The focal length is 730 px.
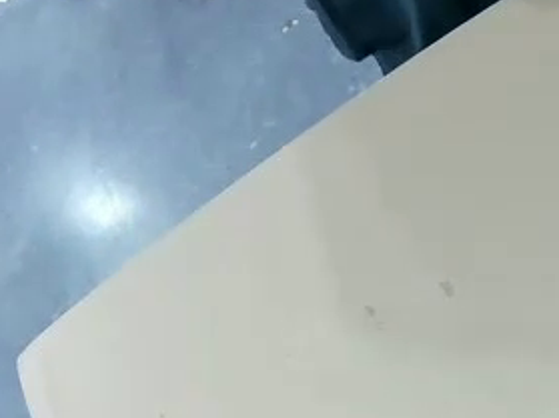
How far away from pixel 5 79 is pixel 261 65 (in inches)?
41.32

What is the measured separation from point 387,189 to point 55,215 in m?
1.629

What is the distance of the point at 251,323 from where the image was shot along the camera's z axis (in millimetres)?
551

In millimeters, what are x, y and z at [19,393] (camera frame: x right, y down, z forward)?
(-711, 465, 1823)

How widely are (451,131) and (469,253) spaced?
101 mm

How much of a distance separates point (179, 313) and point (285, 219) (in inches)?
4.56

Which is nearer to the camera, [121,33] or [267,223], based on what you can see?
[267,223]

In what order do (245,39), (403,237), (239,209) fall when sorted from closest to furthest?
(403,237) → (239,209) → (245,39)

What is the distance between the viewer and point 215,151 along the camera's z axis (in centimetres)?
183.1

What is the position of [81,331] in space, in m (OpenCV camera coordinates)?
(-0.179, 0.104, 0.628)

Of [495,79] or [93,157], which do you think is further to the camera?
[93,157]

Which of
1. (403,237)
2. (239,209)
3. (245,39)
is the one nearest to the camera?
(403,237)

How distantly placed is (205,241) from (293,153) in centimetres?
10.2

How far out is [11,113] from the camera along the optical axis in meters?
2.305

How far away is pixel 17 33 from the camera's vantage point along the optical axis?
2.495 meters

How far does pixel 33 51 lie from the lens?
2.392m

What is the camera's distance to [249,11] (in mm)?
1994

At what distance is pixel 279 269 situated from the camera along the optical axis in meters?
0.559

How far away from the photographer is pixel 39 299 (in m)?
1.914

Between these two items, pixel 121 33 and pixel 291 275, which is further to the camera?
pixel 121 33

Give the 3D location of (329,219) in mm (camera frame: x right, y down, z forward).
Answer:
(38, 7, 557)

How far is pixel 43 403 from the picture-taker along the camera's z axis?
2.034 feet

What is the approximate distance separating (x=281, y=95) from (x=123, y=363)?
4.253 ft
